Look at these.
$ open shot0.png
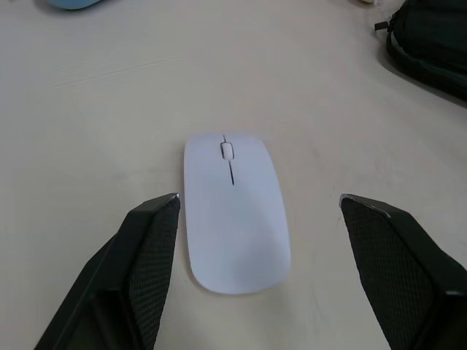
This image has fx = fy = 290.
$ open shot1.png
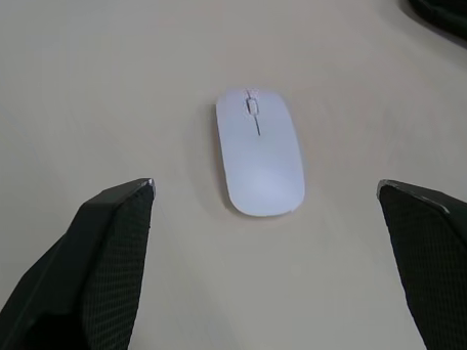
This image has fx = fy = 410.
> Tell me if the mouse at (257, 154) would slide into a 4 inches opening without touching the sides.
yes
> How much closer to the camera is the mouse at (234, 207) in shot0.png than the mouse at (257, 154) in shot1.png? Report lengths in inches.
4.7 inches
